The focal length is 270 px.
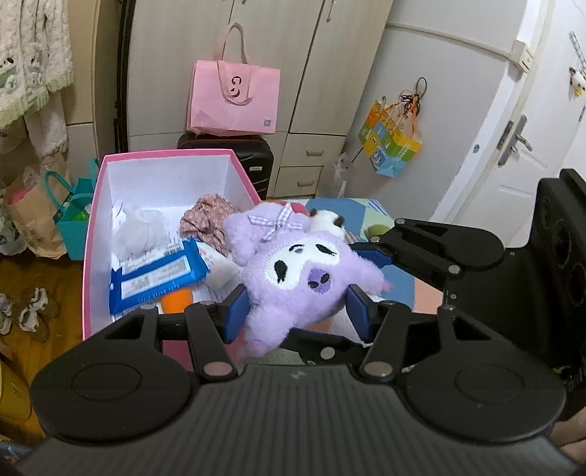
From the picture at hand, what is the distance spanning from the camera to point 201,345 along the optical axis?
0.236 feet

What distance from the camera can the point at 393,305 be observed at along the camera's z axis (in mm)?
106

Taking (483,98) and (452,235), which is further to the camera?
(483,98)

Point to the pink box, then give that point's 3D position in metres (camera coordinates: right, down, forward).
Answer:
[91, 234], at (-0.211, 0.009, 0.225)

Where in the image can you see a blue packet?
(158, 278)

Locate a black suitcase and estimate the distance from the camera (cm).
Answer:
[253, 157], 95.0 cm

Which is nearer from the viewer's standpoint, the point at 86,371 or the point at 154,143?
the point at 86,371

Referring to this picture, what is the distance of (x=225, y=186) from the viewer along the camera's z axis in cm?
43.9

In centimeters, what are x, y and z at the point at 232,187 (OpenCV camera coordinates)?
(-9.9, -6.0, 41.3)

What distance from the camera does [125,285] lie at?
0.882 feet

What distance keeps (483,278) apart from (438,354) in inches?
3.87

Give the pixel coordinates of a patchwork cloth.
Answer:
(399,282)

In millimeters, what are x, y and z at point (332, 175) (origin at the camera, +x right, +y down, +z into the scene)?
(187, -264, 1389)

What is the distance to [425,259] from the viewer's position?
0.154 metres

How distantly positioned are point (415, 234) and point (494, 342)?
4.89 inches

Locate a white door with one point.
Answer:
(530, 146)

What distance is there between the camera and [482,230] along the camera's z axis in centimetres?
15.8

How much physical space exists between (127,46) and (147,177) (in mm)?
729

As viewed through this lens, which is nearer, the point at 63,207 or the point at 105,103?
the point at 63,207

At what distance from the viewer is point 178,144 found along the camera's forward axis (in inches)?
35.81

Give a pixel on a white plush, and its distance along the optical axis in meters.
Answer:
[329,221], 0.404 meters

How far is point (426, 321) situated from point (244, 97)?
3.137ft

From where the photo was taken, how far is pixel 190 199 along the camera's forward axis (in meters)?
0.427
